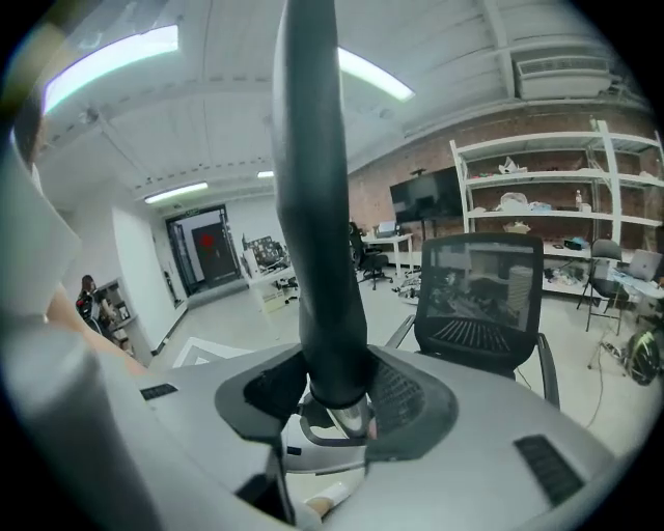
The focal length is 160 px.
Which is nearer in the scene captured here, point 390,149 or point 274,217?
point 390,149

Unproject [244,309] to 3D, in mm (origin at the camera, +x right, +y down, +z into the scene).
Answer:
(-1918, 839, 2979)

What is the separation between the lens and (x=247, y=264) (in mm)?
1727

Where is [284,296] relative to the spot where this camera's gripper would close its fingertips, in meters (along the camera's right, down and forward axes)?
(-1.036, 0.489, 3.002)

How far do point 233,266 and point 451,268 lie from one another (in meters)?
6.203

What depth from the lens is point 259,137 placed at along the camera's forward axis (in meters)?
2.111

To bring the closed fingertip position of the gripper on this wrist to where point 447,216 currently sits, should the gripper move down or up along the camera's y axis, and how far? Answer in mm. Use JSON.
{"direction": "up", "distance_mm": 910}

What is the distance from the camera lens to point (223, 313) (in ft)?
9.750

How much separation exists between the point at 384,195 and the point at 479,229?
7.103 ft

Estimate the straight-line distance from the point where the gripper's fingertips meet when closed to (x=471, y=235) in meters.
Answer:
0.718

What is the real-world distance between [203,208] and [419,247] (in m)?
6.504

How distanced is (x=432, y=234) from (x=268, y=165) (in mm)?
3851

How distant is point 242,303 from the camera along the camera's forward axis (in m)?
3.364

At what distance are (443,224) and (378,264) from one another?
143.8cm

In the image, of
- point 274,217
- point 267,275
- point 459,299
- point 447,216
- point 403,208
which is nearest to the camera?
point 459,299

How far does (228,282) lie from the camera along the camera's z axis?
501.5cm

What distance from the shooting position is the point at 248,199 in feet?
15.310

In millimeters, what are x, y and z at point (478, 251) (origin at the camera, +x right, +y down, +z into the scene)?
(566, -72, 493)

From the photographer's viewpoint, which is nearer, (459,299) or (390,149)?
(459,299)

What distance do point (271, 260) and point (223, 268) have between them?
15.225 ft

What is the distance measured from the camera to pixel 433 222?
2556 mm

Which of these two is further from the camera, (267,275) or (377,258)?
(377,258)

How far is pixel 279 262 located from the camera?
1.808 m

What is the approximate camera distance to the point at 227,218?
444.1 cm

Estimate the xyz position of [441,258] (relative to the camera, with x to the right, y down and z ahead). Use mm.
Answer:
(454, -47, 601)

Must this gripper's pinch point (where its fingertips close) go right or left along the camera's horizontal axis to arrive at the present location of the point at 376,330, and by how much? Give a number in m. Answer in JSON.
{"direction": "right", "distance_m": 0.473}

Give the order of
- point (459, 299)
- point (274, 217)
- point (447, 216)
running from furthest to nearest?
point (274, 217), point (447, 216), point (459, 299)
